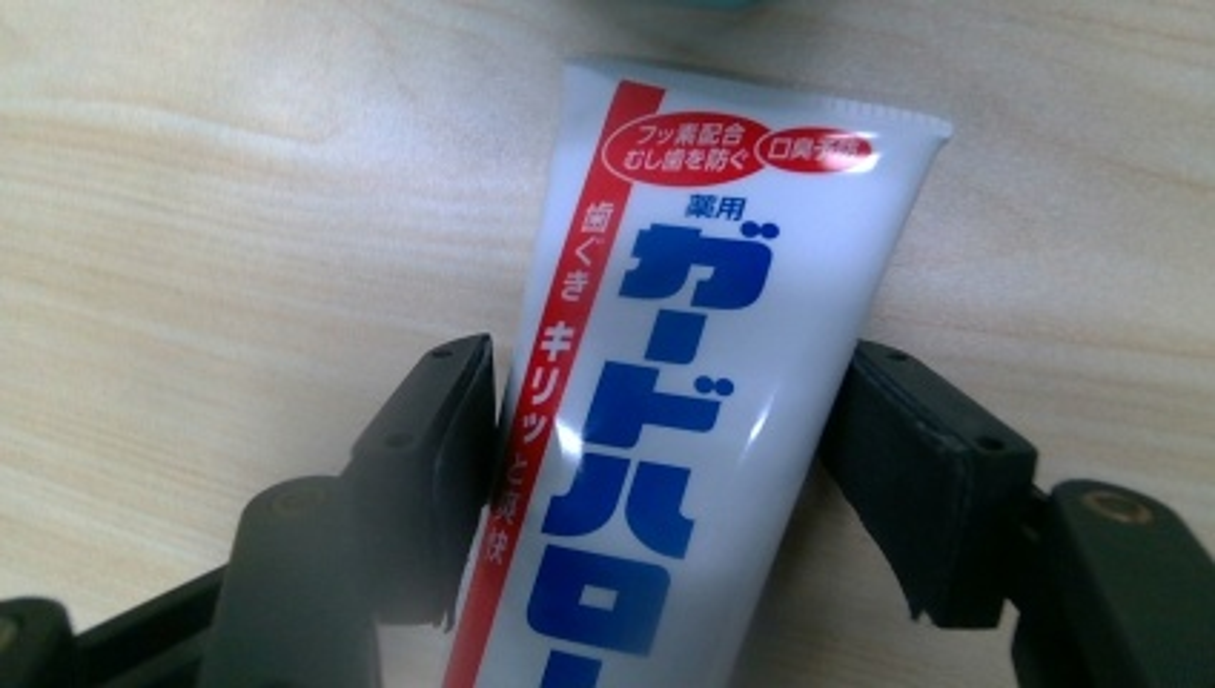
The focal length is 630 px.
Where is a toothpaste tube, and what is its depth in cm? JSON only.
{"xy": [732, 193], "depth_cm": 7.6}
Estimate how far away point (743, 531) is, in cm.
7.6
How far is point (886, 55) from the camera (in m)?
0.103
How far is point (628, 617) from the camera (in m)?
0.074
